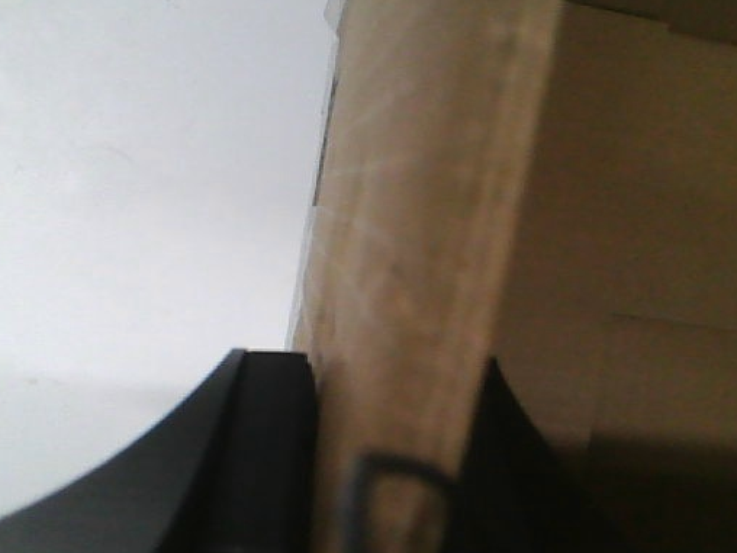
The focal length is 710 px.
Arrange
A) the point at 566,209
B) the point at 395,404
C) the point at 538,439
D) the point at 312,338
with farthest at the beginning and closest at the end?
1. the point at 566,209
2. the point at 312,338
3. the point at 538,439
4. the point at 395,404

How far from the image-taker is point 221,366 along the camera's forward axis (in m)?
0.109

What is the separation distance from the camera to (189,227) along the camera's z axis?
14.14 inches

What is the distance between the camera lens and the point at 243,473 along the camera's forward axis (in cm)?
8.5

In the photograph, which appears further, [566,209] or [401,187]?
[566,209]

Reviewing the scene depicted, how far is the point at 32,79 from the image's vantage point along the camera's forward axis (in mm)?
342

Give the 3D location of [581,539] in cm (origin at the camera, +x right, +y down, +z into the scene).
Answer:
(2.2, 2.7, 7.6)

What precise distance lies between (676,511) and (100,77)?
13.60 inches

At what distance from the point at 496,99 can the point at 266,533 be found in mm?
50

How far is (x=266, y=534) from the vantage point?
0.076 metres

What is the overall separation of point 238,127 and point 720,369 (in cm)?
26.2

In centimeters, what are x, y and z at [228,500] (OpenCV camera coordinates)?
(-1.6, 2.5, 8.1)

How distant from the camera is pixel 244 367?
109 millimetres

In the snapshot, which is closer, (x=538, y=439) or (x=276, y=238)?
(x=538, y=439)

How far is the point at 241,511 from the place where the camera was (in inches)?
3.11

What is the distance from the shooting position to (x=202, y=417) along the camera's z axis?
0.092 m

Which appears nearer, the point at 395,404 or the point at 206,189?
the point at 395,404

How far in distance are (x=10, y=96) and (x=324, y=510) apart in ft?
1.070

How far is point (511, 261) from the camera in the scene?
33.2cm

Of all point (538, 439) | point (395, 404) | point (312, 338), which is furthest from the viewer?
point (312, 338)

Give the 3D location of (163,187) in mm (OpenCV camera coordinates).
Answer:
(-102, -44, 356)

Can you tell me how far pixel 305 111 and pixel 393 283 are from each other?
0.999 ft

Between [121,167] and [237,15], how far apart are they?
0.313 feet
